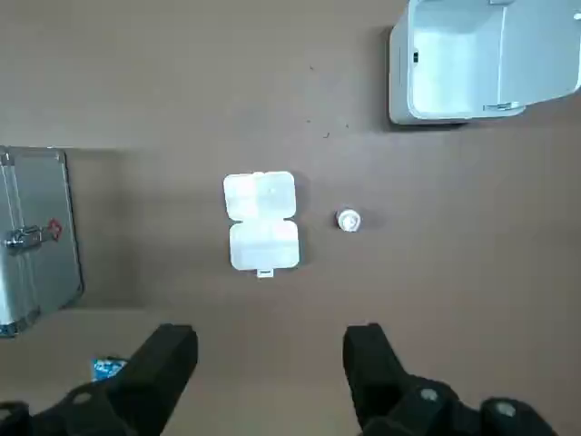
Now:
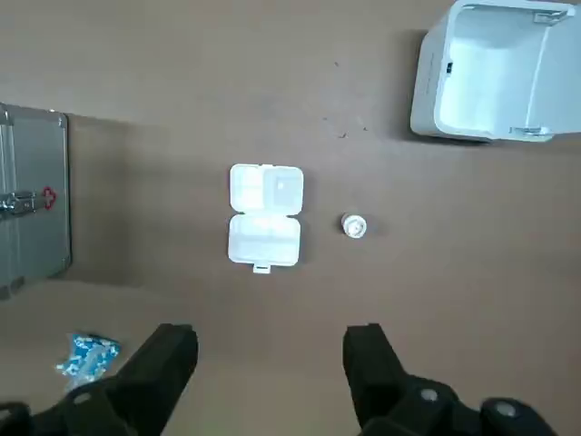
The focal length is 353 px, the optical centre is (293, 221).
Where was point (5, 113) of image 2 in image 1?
[6, 154]
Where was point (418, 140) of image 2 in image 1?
[398, 130]
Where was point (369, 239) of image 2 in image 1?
[365, 232]
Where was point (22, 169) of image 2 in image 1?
[27, 205]
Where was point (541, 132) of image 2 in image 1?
[512, 106]
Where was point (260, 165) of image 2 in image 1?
[251, 174]
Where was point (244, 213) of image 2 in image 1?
[242, 222]
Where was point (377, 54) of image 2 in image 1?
[348, 55]
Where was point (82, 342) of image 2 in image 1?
[101, 366]
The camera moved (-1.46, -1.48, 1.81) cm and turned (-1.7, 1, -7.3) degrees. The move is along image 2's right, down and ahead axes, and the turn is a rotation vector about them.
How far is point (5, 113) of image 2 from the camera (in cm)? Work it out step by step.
Match in image 1: (6, 154)
Lens distortion: small
Without the rotation = (6, 154) rotated by (1.7, -1, 7.3) degrees = (5, 105)
Parallax in y = 105 − 113 = -8 px, too small to triangulate
Depth by eye ≈ 42.0 cm
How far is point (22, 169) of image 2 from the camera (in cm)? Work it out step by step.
Match in image 1: (27, 205)
Lens distortion: small
Without the rotation = (27, 205) rotated by (1.7, -1, 7.3) degrees = (21, 160)
Parallax in y = 160 − 169 = -9 px, too small to triangulate
Depth by eye ≈ 45.1 cm
